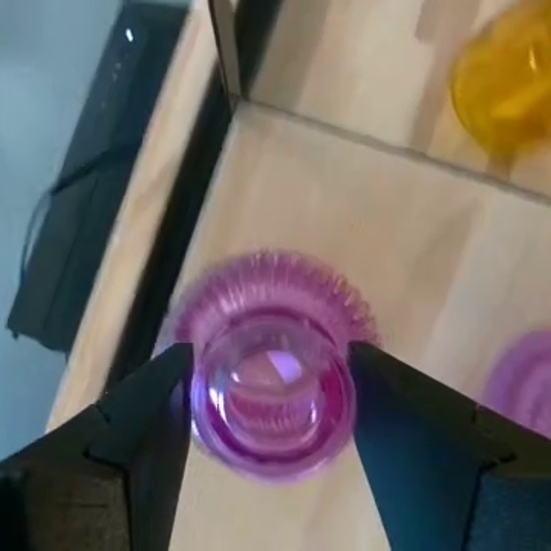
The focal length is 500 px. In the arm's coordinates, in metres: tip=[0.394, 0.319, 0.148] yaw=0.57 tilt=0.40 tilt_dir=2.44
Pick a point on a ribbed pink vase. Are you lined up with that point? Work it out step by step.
Ribbed pink vase: at (267, 427)
Spot straight below the gripper: (277, 366)
Error right in the picture: about -0.001 m
Error up in the picture: about -0.009 m
Picture right, in the arm's axes = (cos(yaw), sin(yaw)) = (cos(0.57), sin(0.57)) = (0.842, 0.540)
Picture up, in the arm's axes = (-sin(yaw), cos(yaw)) = (-0.540, 0.842)
Move = error right * picture right + error up * picture up = -0.001 * (0.842, 0.540) + (-0.009) * (-0.540, 0.842) = (0.004, -0.008) m
Target = tip + move = (0.394, 0.319) + (0.004, -0.008) = (0.398, 0.311) m
Distance to move = sqrt(0.004^2 + (-0.008)^2) = 0.009 m
Lined up (within 0.02 m)? 0.009 < 0.02, so yes
